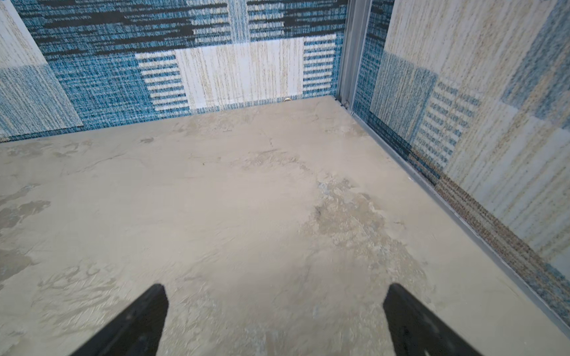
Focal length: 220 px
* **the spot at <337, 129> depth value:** 39.8 centimetres.
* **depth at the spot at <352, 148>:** 35.9 centimetres.
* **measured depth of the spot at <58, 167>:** 33.1 centimetres.
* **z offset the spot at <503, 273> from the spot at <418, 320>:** 14.2 centimetres.
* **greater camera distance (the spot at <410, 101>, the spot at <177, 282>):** The spot at <410, 101>.
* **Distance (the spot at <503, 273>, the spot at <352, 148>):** 21.3 centimetres.
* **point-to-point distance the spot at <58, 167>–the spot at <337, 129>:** 45.0 centimetres.
